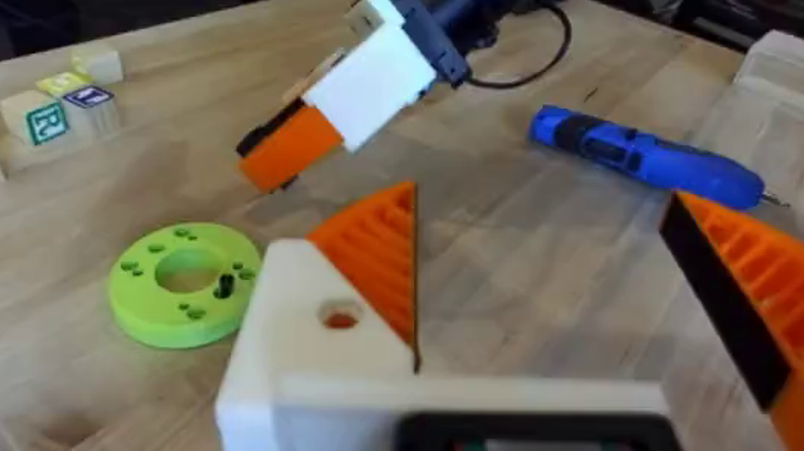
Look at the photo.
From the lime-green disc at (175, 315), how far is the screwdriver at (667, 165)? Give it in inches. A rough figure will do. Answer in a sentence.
The estimated distance from the screwdriver at (667, 165) to the lime-green disc at (175, 315) is 16 inches.
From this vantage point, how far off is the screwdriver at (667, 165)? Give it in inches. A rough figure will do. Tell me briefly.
The screwdriver at (667, 165) sits 20 inches from the camera.
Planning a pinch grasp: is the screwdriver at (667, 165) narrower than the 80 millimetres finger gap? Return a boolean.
True
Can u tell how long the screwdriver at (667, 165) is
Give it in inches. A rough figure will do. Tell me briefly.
End to end, the screwdriver at (667, 165) spans about 10 inches.
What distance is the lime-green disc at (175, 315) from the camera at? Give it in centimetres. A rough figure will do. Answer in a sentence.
The estimated depth of the lime-green disc at (175, 315) from the camera is 32 centimetres.
